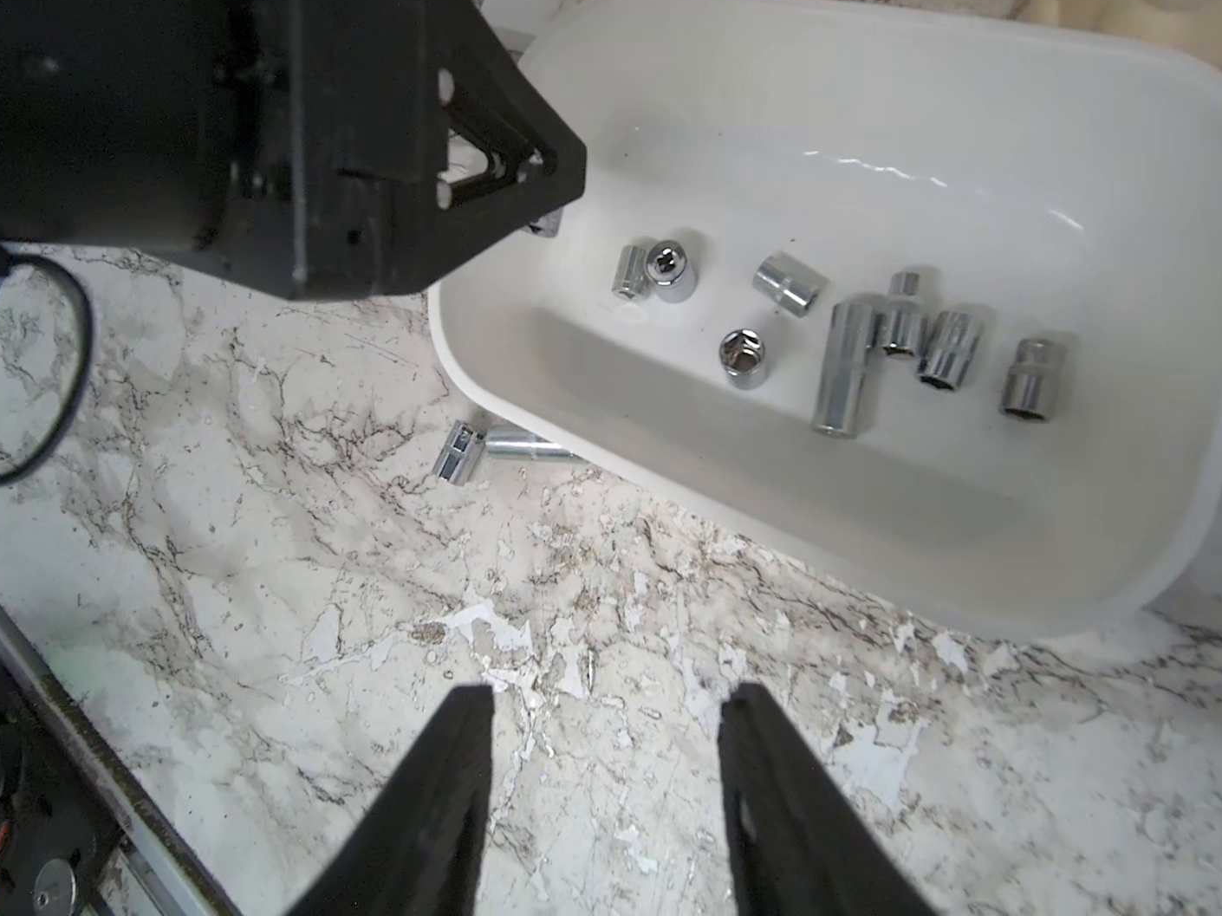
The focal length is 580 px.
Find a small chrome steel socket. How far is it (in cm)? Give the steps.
Location: (953, 343)
Endpoints: (936, 388), (965, 311)
Apparent span = sqrt((965 - 936)^2 + (388 - 311)^2) = 82 px
Actual span ≈ 2.8 cm
Distance = focal length * actual span / apparent span = 580 * 2.8 / 82 = 19.8 cm
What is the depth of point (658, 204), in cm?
27.2
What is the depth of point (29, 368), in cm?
41.2
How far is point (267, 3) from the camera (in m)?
0.091
